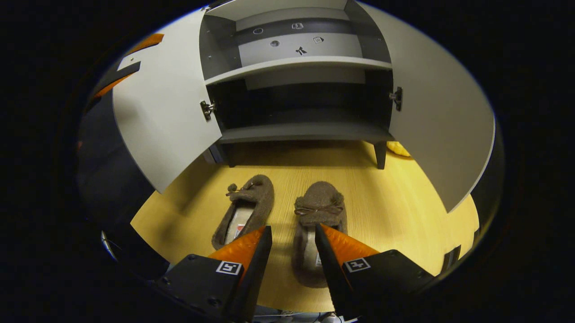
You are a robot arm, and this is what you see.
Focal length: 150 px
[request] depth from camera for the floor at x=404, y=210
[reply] 22 centimetres
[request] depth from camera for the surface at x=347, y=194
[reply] 30 centimetres
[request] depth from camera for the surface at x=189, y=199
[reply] 35 centimetres
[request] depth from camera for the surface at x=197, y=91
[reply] 26 centimetres
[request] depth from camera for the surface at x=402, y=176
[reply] 31 centimetres
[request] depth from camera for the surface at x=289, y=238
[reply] 24 centimetres
